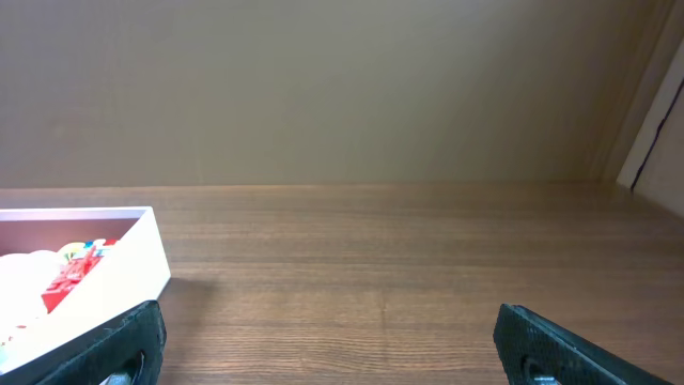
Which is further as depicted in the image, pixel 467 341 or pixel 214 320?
pixel 214 320

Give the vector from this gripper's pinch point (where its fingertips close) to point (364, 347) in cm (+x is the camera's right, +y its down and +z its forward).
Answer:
(2.4, 10.5, 21.6)

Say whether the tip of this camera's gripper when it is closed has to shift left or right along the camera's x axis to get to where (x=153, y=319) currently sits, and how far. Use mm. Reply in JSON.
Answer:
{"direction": "left", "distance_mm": 48}

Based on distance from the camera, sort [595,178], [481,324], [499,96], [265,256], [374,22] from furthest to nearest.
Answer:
1. [595,178]
2. [499,96]
3. [374,22]
4. [265,256]
5. [481,324]

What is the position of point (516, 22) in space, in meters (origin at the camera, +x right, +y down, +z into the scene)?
(0.274, -0.259, 0.530)

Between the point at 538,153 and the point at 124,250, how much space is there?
65.2 cm

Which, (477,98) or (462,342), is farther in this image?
(477,98)

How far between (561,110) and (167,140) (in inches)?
26.87

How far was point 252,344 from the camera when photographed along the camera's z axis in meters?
0.314

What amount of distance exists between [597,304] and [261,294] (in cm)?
35.4

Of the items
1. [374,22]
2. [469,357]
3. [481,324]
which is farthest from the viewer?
[374,22]

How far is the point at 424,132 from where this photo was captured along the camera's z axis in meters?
0.603

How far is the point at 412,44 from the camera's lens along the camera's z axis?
1.766 ft

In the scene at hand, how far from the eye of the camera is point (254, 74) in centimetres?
55.0

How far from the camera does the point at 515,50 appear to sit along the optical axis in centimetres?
54.8

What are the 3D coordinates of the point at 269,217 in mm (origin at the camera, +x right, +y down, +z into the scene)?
(-104, 40, 525)

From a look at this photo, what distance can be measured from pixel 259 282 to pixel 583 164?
619 mm

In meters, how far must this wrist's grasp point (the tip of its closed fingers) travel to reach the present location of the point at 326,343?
0.244

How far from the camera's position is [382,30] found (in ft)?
1.732

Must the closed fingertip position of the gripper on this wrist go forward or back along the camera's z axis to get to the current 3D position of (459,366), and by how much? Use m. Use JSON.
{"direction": "forward", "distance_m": 0.198}

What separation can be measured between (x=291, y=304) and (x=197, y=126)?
14.60 inches

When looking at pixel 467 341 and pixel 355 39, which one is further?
pixel 355 39

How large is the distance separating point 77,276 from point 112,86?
0.383m

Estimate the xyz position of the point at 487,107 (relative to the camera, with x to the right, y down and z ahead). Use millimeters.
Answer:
(253, -142, 588)

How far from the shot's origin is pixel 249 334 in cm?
32.5

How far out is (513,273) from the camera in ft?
1.330

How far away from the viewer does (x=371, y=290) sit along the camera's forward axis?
1.249 ft
